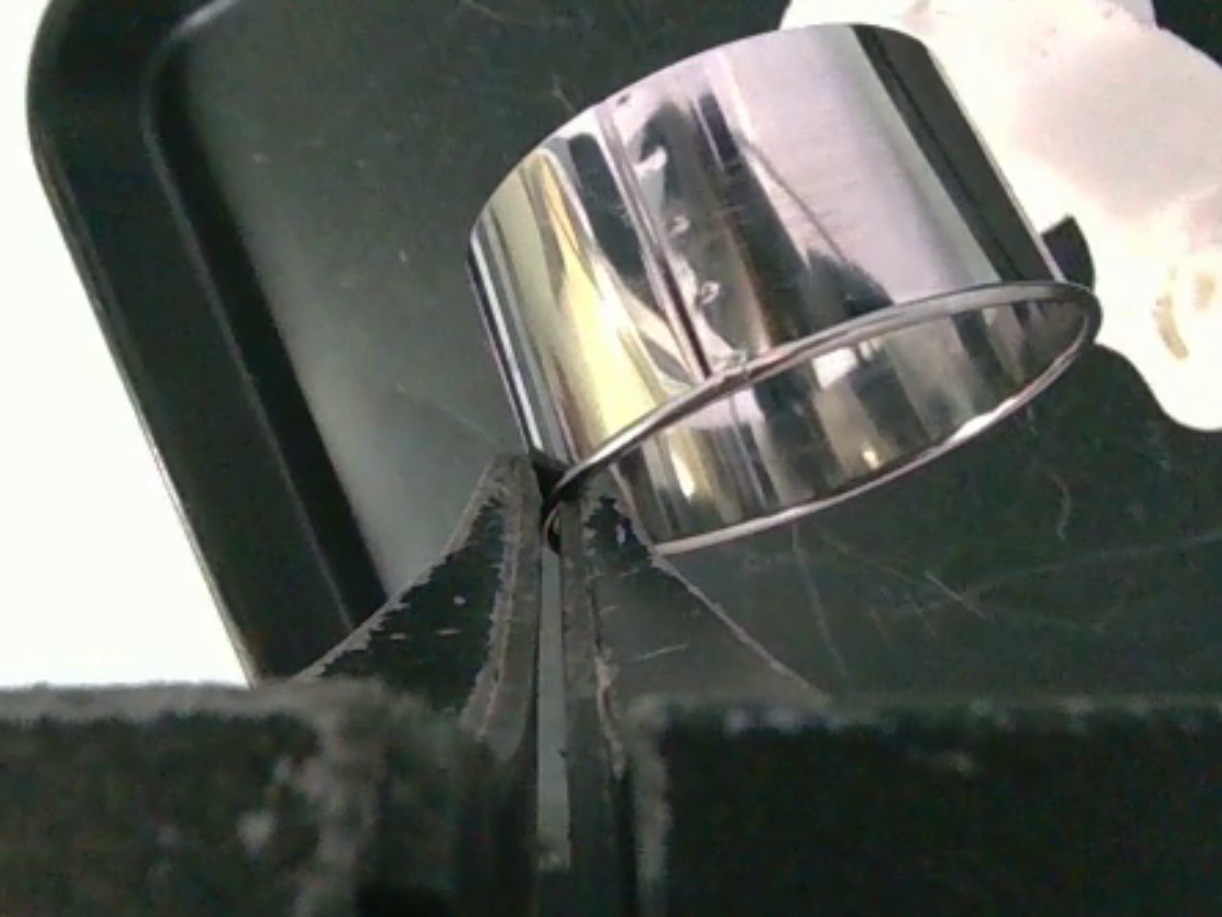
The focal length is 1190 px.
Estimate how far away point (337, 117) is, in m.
0.26
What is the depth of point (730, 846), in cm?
3.2
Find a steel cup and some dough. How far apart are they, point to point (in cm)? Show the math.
Steel cup: pixel (774, 320), depth ~ 11.6 cm
Dough: pixel (1105, 119), depth ~ 19.9 cm
Offset across the image ~ 7.9 cm
Depth offset = 19.9 - 11.6 = 8.3 cm
Straight-line distance = sqrt(offset across the image**2 + depth offset**2) = sqrt(7.9**2 + 8.3**2) = 11.5 cm
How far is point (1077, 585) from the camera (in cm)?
22.1
